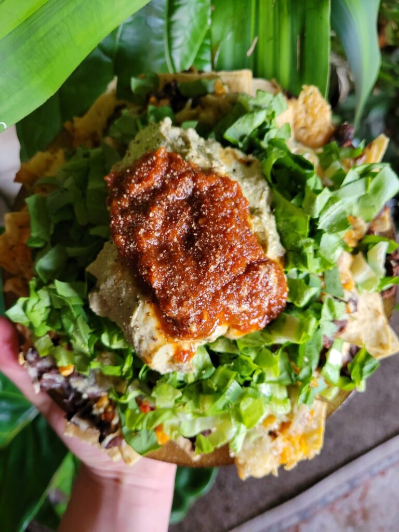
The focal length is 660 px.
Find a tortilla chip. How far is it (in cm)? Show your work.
Location: (225, 76)
Endpoints: (159, 76), (251, 80)
Size in the image = √((251 − 159)² + (80 − 76)²) = 92 px
Real size ≈ 5.3 cm
Depth = focal length × real size / size in the image = 660 × 5.3 / 92 = 38.0 cm
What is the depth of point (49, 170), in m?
0.395
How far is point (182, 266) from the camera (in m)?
0.307
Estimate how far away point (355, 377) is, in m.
0.366
